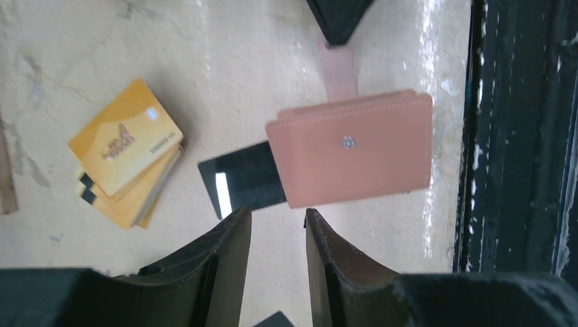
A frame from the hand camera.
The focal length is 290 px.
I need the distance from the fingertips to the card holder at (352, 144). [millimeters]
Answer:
81
